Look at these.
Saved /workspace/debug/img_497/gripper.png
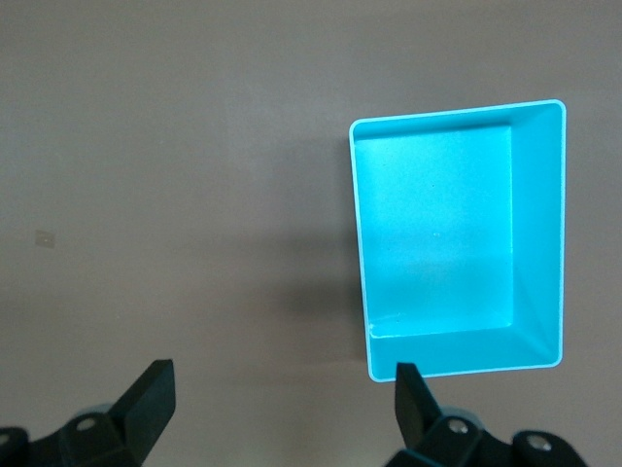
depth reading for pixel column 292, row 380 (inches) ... 23
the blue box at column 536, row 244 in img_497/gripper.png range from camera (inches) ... 19
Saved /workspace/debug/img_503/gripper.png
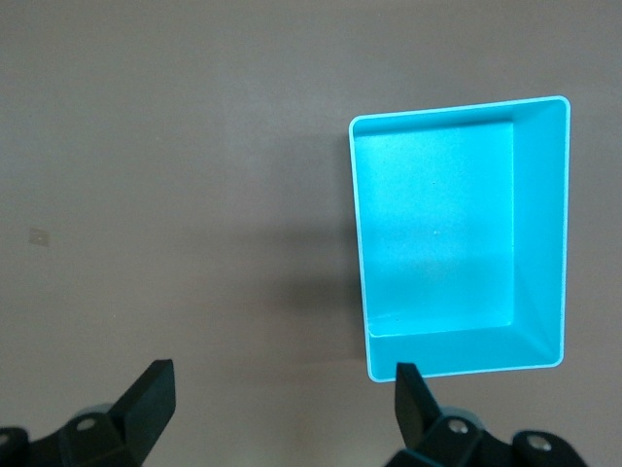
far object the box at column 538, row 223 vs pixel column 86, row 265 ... pixel column 86, row 265
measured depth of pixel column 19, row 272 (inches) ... 22
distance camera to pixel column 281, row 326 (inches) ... 22
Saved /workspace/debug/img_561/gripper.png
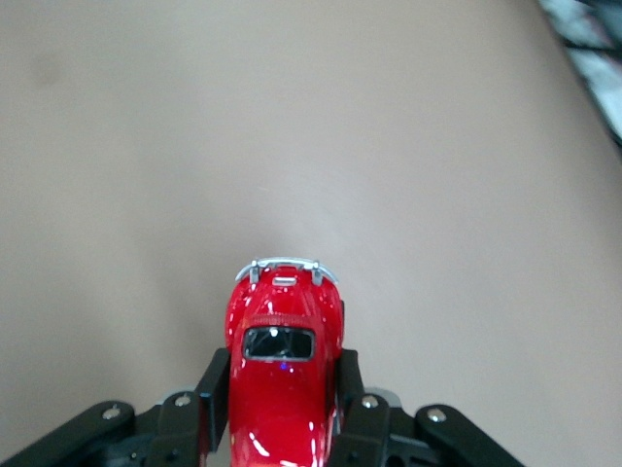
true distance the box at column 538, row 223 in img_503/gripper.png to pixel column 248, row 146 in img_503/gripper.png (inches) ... 15
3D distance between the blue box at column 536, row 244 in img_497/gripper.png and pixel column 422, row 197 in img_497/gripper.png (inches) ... 6
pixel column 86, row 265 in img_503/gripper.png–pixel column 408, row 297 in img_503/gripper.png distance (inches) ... 19
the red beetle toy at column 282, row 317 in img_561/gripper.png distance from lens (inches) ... 5
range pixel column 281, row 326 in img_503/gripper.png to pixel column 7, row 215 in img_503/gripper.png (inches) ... 17
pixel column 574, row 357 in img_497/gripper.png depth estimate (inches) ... 22
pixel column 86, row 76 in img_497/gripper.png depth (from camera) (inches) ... 20
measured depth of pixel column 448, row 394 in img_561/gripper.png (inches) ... 13
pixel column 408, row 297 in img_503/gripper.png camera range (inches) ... 22
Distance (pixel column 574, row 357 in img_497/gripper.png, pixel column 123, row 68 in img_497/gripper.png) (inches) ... 31
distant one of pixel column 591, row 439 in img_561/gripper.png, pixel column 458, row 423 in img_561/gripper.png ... pixel column 591, row 439 in img_561/gripper.png
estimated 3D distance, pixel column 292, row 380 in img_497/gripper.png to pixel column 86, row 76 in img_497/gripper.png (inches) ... 21
